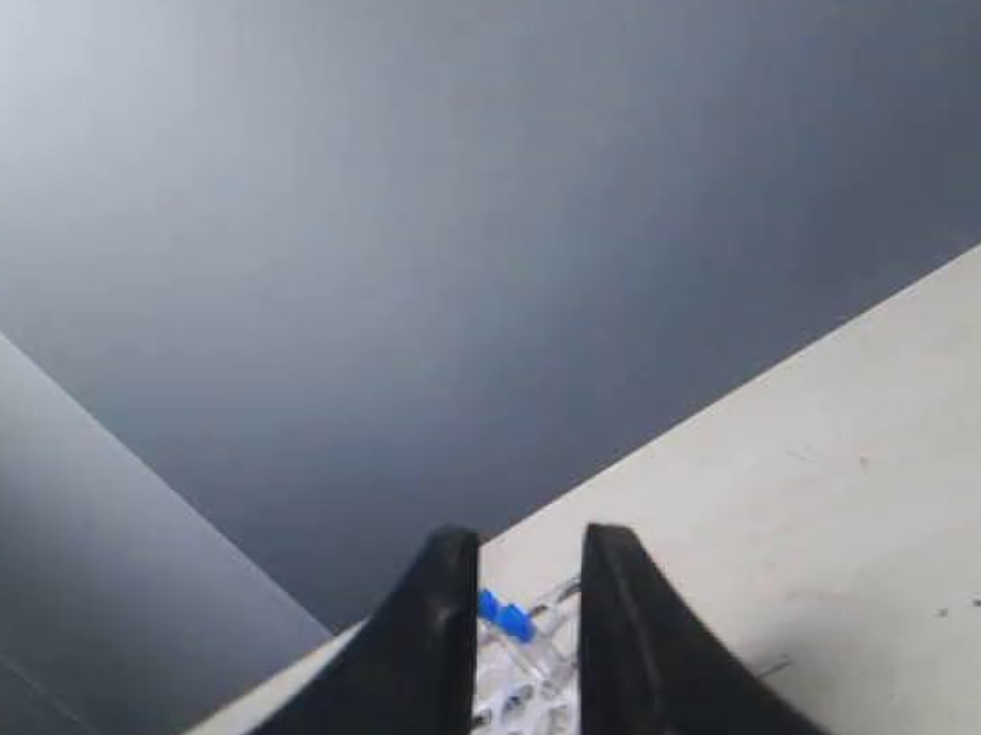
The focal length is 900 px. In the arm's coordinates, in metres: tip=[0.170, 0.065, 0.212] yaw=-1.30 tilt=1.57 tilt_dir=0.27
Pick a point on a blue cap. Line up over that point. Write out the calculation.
Blue cap: at (507, 616)
Where the gripper would land: below the image
Gap right in the image ≈ -0.138 m
Gap up in the image ≈ 0.256 m
Image right, in the arm's axes = (cos(yaw), sin(yaw)) = (cos(-1.30), sin(-1.30)) = (0.267, -0.964)
Image up, in the arm's axes = (-sin(yaw), cos(yaw)) = (0.964, 0.267)
Move = gap right * image right + gap up * image up = -0.138 * (0.267, -0.964) + 0.256 * (0.964, 0.267) = (0.210, 0.201) m
New position = tip + move = (0.170, 0.065) + (0.210, 0.201) = (0.380, 0.266) m
Distance to move = sqrt(0.210^2 + 0.201^2) = 0.291 m
Lined up already (within 0.02 m)? 0.291 >= 0.02, so no
